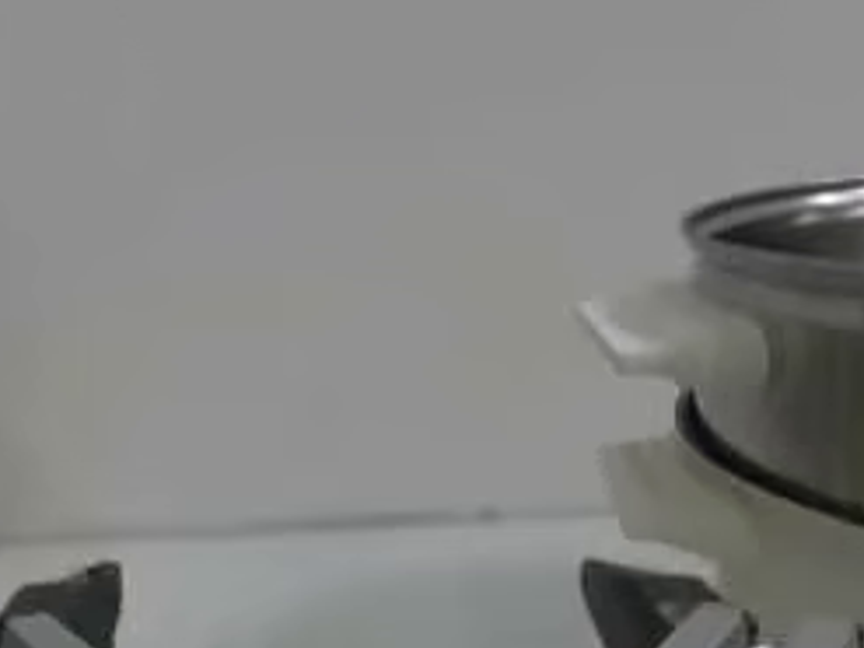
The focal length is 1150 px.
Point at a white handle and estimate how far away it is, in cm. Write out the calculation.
Position in the image: (676, 338)
Edges: (592, 334), (760, 334)
Apparent size = 760 - 592 = 168 px
Real size ≈ 5.1 cm
Depth = focal length × real size / apparent size = 1150 × 5.1 / 168 = 34.9 cm
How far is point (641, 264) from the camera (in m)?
0.708
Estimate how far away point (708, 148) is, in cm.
69.4
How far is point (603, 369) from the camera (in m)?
0.721
